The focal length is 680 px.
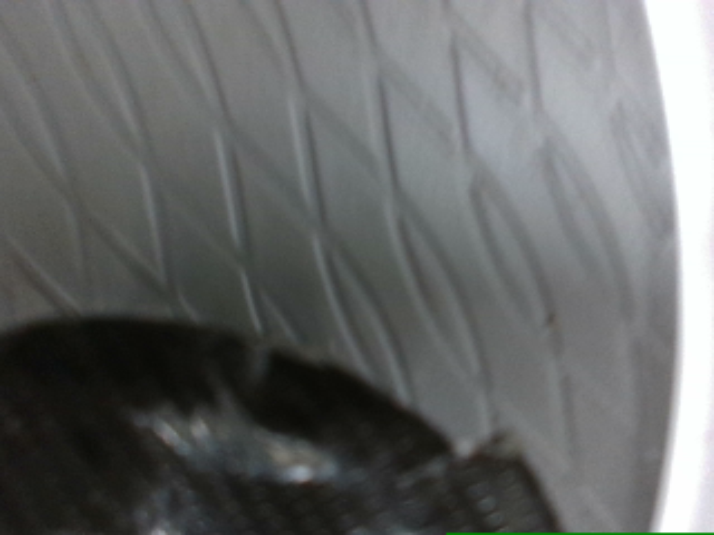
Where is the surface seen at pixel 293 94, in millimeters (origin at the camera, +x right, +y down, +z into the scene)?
(-9, -21, 84)

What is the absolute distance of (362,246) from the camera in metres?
0.09

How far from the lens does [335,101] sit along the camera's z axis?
0.08 m

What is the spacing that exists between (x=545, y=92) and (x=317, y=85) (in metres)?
0.03

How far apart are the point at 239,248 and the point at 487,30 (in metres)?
0.04

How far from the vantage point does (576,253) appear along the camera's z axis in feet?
0.29

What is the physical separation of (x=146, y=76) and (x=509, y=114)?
45 mm

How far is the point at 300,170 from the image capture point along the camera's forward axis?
0.09m

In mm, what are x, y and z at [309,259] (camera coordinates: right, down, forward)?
(-7, -1, 86)

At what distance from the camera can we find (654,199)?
0.09m

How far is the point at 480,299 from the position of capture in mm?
88

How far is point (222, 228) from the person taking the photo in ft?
0.28

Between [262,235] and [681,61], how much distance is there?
5.6 centimetres

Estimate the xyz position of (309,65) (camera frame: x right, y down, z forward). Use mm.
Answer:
(-7, -25, 84)

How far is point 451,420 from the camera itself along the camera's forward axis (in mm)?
88

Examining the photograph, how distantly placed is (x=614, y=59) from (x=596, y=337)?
0.116ft

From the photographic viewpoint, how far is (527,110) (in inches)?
3.39
